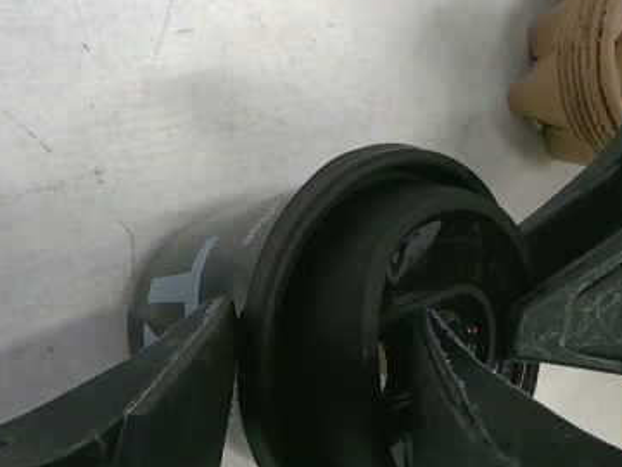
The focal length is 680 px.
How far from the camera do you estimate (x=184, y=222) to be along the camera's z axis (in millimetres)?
227

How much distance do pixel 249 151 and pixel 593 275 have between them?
0.132 meters

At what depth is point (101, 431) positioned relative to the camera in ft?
0.262

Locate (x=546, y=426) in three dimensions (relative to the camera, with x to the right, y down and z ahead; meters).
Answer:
(0.029, 0.024, 0.081)

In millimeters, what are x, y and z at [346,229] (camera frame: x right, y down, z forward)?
(7, -1, 140)

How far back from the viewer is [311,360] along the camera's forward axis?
133 mm

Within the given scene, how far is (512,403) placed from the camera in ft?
0.295

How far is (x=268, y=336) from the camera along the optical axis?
13.5 centimetres

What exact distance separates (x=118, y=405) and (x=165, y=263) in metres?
0.114

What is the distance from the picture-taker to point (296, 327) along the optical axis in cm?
13.7

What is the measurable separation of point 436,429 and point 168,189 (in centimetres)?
14.9

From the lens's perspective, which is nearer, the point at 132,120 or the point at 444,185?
the point at 444,185

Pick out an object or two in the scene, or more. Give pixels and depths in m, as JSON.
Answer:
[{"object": "lid", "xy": [329, 341], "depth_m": 0.131}]

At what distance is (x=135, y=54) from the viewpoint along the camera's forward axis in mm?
219

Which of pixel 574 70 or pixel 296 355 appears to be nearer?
pixel 296 355

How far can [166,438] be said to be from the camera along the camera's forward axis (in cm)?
9.5

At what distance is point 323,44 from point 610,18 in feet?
0.430

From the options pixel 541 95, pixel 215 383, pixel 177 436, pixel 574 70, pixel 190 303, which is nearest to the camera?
pixel 177 436
